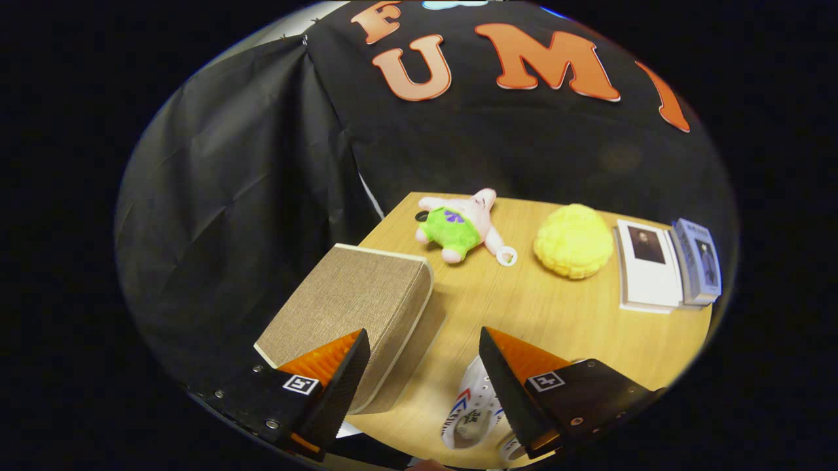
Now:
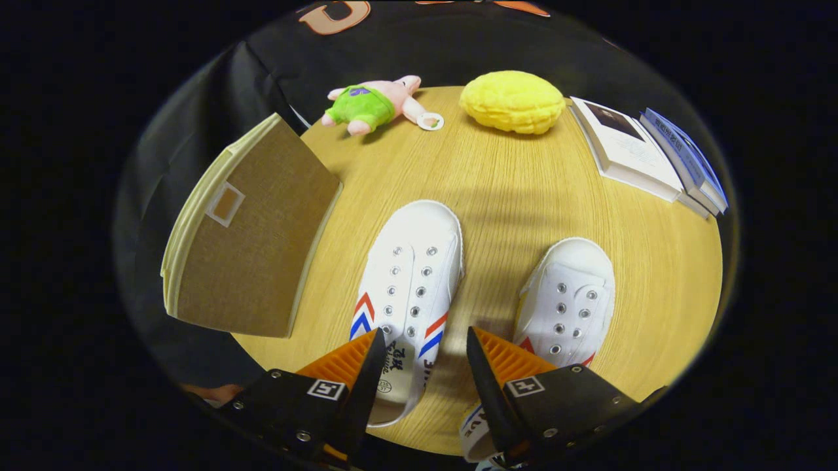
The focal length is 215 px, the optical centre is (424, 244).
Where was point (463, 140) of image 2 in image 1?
[530, 281]
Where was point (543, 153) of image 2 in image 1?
[585, 294]
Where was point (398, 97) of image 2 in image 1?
[484, 228]
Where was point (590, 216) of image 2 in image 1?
[599, 342]
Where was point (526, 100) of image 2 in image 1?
[586, 259]
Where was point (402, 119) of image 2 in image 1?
[482, 246]
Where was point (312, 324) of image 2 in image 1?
[411, 401]
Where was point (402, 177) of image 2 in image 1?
[487, 309]
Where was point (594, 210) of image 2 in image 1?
[603, 337]
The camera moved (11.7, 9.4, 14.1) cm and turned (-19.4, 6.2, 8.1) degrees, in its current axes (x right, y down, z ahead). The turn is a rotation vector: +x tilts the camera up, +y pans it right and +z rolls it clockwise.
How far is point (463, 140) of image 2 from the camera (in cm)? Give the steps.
Match in image 1: (530, 281)
Lens distortion: too large to triangulate
Depth by eye ~ 28.0 cm
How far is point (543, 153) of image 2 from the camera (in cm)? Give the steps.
Match in image 1: (585, 294)
Lens distortion: too large to triangulate
Depth by eye ~ 23.6 cm
